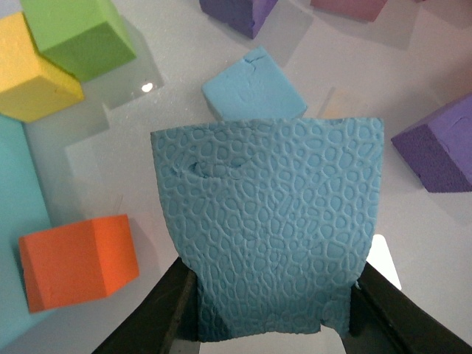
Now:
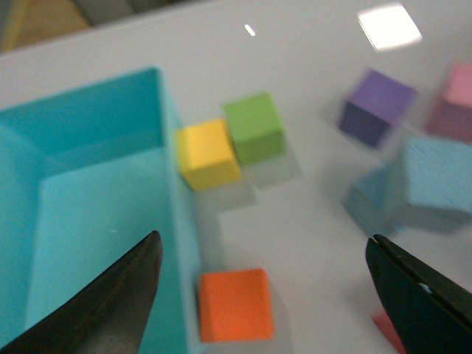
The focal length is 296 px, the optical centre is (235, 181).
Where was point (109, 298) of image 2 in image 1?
on the gripper
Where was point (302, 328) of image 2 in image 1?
hidden
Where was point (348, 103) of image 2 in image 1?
out of view
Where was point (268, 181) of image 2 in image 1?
[121, 97]
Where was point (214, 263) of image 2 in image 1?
[66, 209]
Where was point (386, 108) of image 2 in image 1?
out of view
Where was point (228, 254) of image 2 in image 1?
[82, 196]
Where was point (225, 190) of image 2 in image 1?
[68, 115]
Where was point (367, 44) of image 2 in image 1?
out of view
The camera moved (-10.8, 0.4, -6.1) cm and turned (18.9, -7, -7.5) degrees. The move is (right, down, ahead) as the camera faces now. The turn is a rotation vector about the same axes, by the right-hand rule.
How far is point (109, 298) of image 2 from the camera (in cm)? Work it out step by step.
In image 1: it moves with the camera, so can't triangulate
Estimated depth ≈ 6.8 cm
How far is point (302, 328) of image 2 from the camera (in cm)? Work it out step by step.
In image 1: hidden, so can't triangulate
Estimated depth ≈ 29.1 cm
